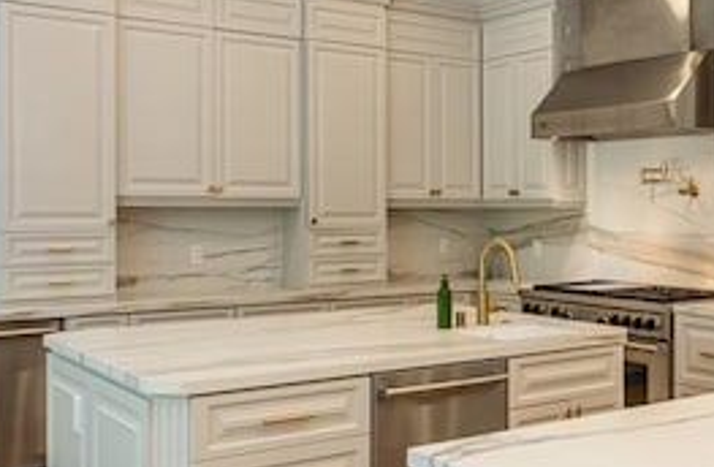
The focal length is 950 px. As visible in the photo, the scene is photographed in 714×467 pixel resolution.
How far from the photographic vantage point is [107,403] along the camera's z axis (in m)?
2.93

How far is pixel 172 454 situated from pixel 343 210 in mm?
2962

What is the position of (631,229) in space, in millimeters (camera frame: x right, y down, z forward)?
(1604, -24, 5388)

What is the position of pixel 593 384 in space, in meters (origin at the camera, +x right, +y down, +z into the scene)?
(0.86, 0.55, 3.37)

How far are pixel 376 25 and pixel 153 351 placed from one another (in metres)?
3.11

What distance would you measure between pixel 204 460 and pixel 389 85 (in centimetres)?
349

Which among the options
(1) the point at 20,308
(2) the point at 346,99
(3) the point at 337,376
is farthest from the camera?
(2) the point at 346,99

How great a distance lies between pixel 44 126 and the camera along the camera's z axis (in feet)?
15.4

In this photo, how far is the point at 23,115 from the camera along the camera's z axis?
4648mm

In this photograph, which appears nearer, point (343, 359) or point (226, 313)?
point (343, 359)

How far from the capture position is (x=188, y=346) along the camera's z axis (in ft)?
10.2

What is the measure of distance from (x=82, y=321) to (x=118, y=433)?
1.89 metres

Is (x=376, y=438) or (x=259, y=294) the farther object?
(x=259, y=294)

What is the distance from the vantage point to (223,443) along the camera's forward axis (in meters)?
2.66

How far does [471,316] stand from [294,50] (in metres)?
2.31

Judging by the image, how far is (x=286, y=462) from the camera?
276cm

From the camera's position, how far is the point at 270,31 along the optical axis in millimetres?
5314

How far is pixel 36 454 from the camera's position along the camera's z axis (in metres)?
4.64

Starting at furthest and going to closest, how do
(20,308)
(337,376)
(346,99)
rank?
(346,99)
(20,308)
(337,376)

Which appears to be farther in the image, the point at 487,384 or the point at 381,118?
the point at 381,118

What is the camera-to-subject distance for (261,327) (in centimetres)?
352

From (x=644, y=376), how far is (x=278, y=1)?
2.82 m

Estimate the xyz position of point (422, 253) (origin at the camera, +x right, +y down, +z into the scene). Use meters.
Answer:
(0.44, 0.13, 6.26)
